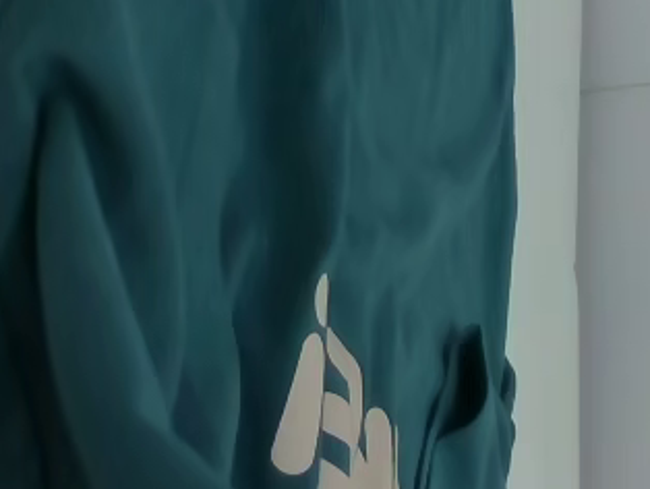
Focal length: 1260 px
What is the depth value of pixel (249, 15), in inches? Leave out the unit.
12.7
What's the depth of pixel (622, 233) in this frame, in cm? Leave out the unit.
105.5
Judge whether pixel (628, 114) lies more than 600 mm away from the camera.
yes
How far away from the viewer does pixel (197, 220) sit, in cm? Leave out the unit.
26.9
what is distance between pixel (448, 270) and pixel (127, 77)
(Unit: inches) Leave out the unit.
12.8
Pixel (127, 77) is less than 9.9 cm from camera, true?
no
